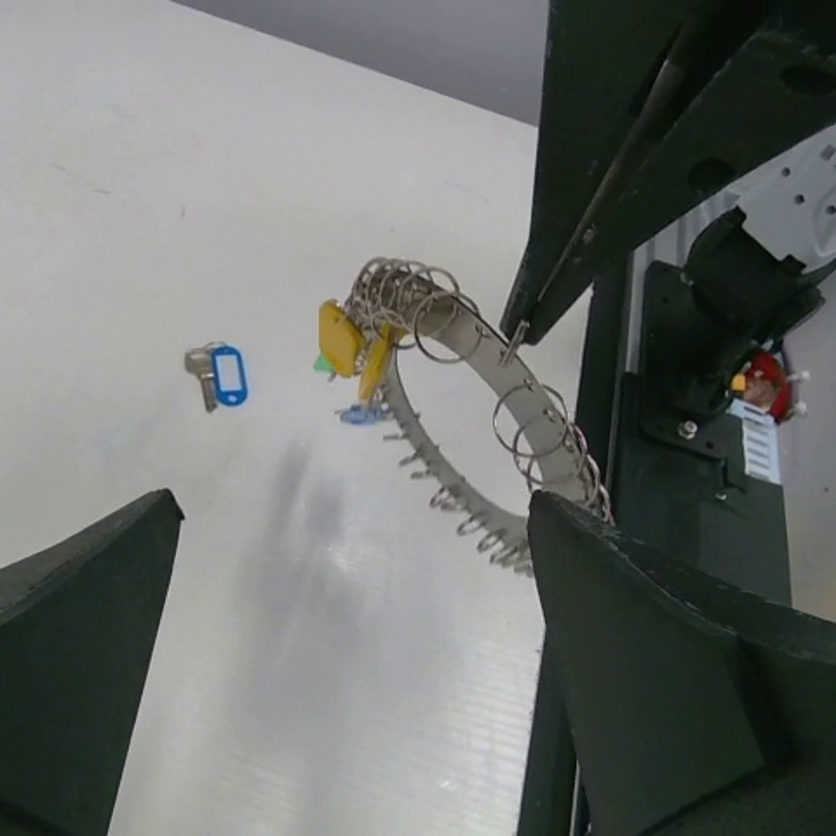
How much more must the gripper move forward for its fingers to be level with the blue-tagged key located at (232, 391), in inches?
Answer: 9 inches
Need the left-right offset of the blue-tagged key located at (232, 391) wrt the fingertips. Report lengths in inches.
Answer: Left: 3 inches
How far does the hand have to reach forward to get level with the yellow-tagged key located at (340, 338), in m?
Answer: 0.11 metres
